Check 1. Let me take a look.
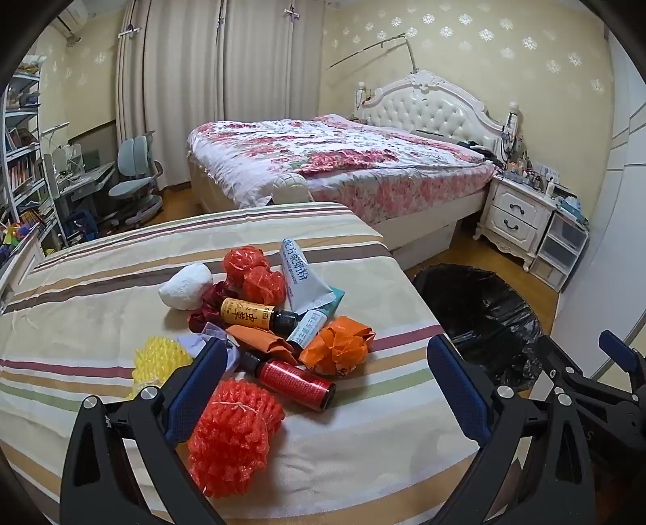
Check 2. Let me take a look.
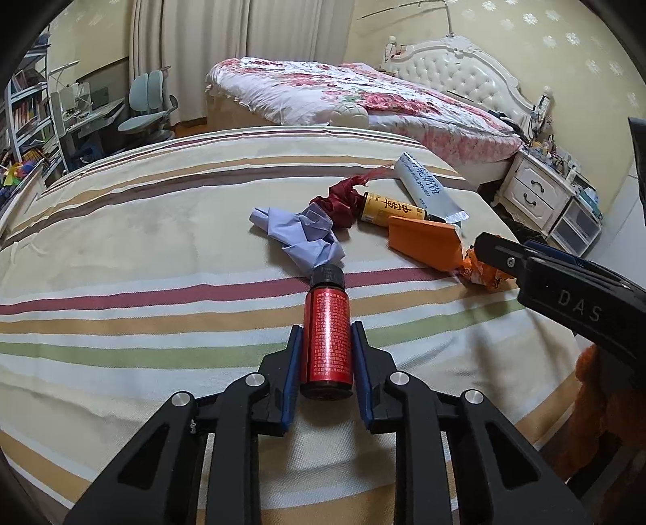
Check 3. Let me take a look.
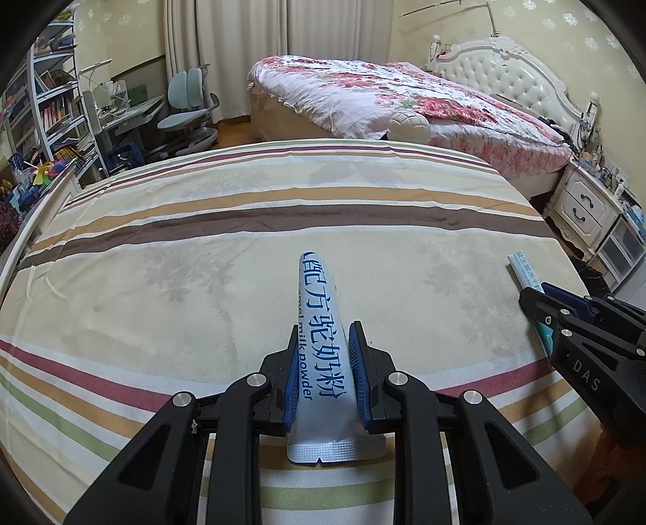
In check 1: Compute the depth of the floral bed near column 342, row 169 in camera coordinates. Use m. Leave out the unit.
0.707
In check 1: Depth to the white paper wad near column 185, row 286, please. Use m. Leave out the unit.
0.207
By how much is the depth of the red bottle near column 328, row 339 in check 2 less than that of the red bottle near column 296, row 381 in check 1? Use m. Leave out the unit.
0.049
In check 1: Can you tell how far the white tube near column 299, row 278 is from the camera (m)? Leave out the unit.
0.242
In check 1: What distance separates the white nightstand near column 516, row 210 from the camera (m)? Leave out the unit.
1.310
